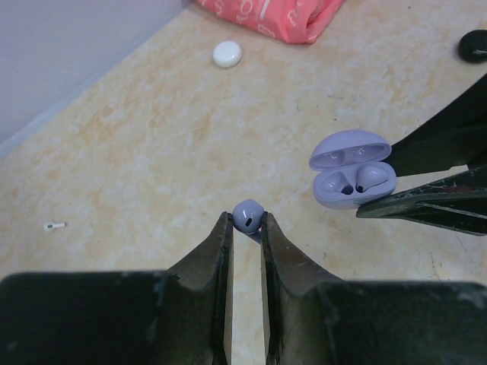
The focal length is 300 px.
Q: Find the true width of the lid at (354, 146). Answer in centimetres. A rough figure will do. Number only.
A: 2
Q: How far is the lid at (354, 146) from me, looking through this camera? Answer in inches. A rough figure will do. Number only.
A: 7
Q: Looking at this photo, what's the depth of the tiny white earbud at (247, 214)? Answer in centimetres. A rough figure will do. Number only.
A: 14
